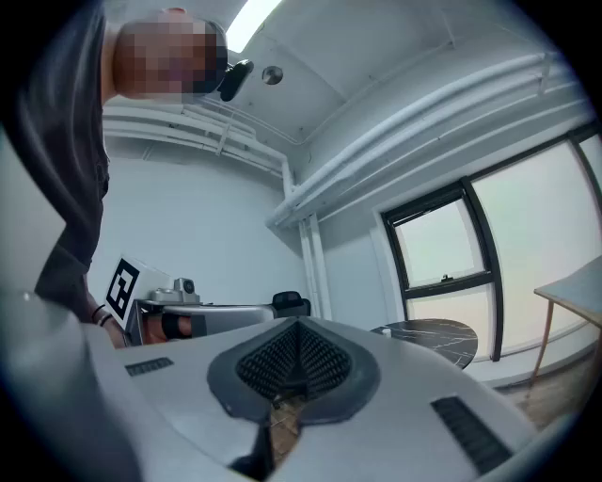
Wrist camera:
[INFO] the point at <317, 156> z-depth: 1.63m
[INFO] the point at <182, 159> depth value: 1.20m
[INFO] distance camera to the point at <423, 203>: 1.10m
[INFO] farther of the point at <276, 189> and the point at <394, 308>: the point at <276, 189>
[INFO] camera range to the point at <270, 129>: 1.48m
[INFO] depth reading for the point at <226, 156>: 1.60m
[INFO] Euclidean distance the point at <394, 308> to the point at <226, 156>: 2.55m
